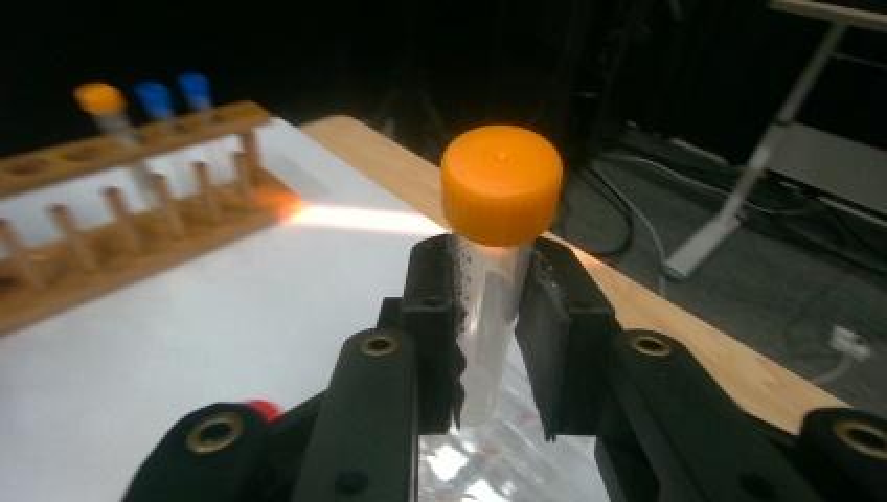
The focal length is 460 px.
Question: Would you mind estimating how wide the orange cap at 501,164 is? In cm, please.
Answer: Approximately 1.7 cm

